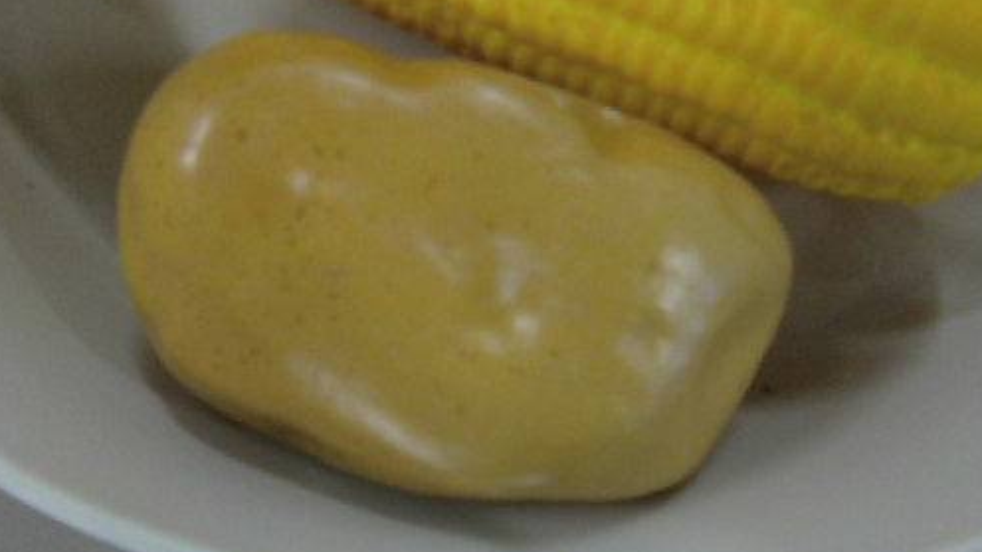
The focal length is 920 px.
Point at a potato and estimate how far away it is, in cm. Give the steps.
Position in the image: (448, 274)
Edges: (123, 171), (749, 379)
Apparent span = √((749 - 123)² + (379 - 171)²) = 660 px
True span ≈ 8.4 cm
Depth = focal length × true span / apparent span = 920 × 8.4 / 660 = 11.7 cm
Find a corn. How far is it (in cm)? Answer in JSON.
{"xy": [854, 56], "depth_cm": 11.5}
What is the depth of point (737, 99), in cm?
11.8
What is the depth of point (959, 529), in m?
0.104
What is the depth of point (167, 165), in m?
0.114
